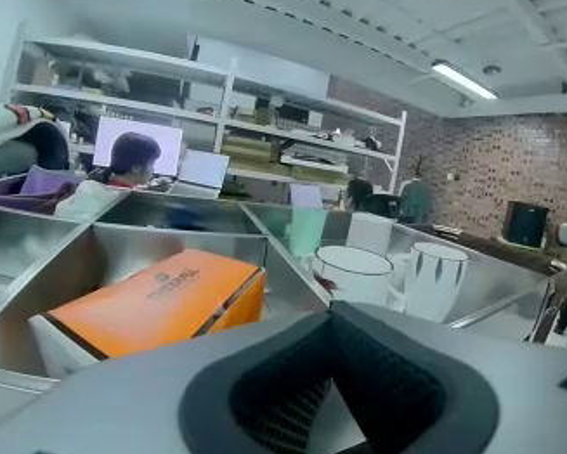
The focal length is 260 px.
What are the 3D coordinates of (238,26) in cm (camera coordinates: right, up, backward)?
(-57.6, 217.0, -238.9)

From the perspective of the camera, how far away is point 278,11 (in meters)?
2.392

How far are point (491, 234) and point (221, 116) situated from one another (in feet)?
12.504

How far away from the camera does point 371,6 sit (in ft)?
6.259

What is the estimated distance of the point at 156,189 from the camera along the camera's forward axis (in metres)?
1.721

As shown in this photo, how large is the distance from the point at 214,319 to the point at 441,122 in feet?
16.580

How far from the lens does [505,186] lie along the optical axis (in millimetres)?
2848

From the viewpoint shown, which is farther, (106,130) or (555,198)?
(555,198)

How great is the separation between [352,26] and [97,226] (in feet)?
10.006

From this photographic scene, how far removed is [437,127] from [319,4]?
10.373 feet

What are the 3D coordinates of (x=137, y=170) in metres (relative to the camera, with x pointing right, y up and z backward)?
(-0.642, 0.226, -1.082)

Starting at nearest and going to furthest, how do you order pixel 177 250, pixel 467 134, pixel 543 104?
pixel 177 250 < pixel 543 104 < pixel 467 134

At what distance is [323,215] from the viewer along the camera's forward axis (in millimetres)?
586

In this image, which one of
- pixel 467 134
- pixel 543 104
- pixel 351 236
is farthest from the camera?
pixel 467 134

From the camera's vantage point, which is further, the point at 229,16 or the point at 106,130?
the point at 229,16

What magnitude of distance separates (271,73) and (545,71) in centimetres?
437.2

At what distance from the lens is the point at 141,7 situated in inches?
80.44

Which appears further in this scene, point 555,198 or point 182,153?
point 555,198

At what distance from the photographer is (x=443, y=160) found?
389.6 centimetres

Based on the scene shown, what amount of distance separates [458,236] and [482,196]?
351.3 cm

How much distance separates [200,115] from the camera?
2033 mm

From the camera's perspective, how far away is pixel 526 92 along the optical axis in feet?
7.748

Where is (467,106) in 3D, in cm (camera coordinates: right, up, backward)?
(296.5, 189.2, -329.7)
